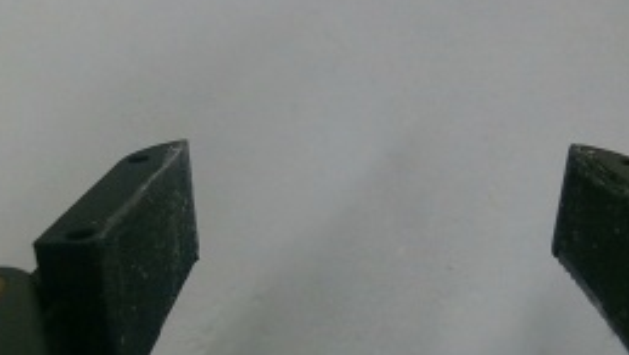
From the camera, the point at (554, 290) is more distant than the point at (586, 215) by 5.6 cm.
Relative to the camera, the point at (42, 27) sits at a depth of 19.3 cm.
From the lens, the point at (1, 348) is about 6.3 cm away.
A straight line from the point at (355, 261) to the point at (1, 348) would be 10.5 cm long.
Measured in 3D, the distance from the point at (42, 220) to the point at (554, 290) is 15.5 cm.
